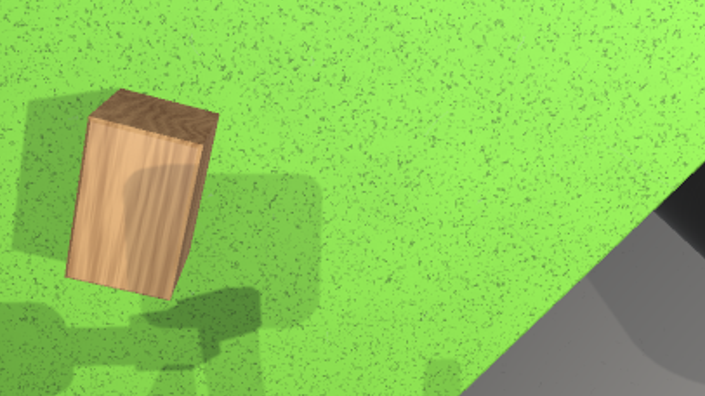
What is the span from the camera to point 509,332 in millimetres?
285

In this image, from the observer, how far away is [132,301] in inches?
10.79

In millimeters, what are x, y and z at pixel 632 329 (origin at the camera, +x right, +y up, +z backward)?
(278, -130, -708)

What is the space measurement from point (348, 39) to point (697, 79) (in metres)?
0.12

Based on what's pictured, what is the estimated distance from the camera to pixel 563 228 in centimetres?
26.8

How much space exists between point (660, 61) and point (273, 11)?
133mm

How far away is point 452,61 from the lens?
243 mm

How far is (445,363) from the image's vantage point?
0.29m

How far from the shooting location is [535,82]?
0.25m

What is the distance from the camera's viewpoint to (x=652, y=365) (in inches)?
25.95

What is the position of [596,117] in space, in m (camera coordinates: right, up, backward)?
(0.086, 0.028, -0.252)

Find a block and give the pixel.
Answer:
(139,193)

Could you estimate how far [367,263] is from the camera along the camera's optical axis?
27.1 centimetres
